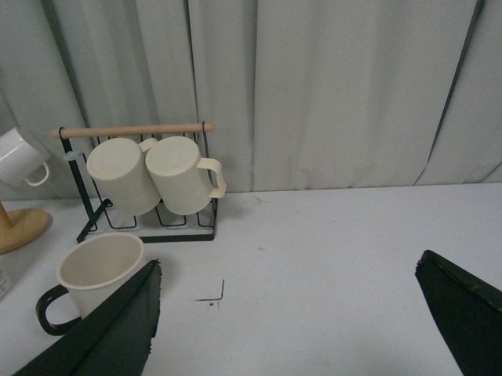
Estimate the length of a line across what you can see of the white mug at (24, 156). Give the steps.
Actual span ≈ 8.0 cm
Endpoints: (24, 131), (24, 180)
Apparent span = 180 - 131 = 49 px
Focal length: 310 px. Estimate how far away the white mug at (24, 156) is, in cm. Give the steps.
Distance = focal length · actual span / apparent span = 310 · 8.0 / 49 = 50.6 cm
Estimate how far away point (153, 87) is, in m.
0.50
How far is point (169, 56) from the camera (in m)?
0.47
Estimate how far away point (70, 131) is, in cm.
47.6
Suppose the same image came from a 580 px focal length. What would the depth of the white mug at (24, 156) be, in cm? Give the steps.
Distance = focal length · actual span / apparent span = 580 · 8.0 / 49 = 94.7 cm
